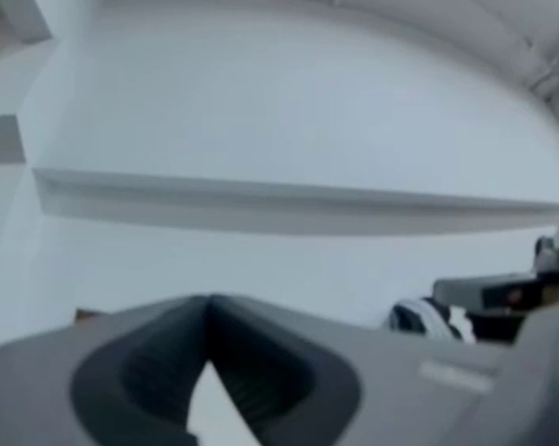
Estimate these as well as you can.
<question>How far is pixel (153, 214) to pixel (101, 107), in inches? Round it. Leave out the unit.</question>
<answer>21</answer>
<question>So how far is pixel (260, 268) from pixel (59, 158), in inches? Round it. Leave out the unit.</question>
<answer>36</answer>
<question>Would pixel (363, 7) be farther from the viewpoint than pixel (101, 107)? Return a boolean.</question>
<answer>True</answer>
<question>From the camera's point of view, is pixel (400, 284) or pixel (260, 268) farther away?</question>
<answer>pixel (400, 284)</answer>
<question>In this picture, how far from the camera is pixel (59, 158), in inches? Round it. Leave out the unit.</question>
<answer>25</answer>
